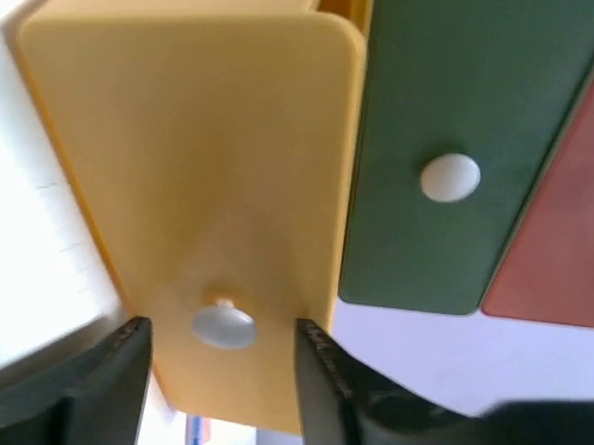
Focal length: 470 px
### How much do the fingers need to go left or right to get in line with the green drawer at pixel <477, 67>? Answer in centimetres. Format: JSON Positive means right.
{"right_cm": 8.7}

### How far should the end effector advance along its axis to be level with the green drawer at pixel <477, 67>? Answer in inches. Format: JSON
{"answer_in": 2.9}

